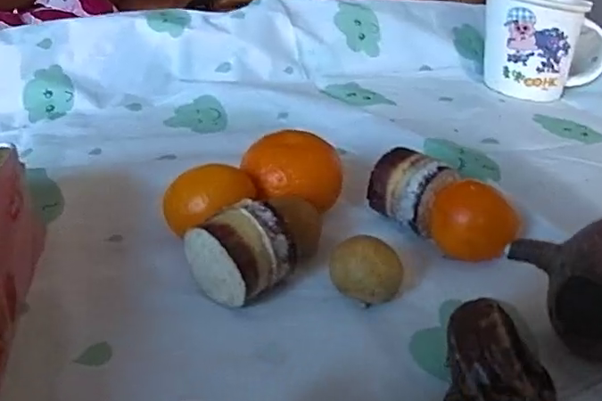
Query: Can I get the width of the yellowish fruit @ (366, 268), in inches?
Result: 1.1 inches
Query: how far away is the yellowish fruit @ (366, 268) from the camera in this shot
Use inches.
Result: 7.6 inches
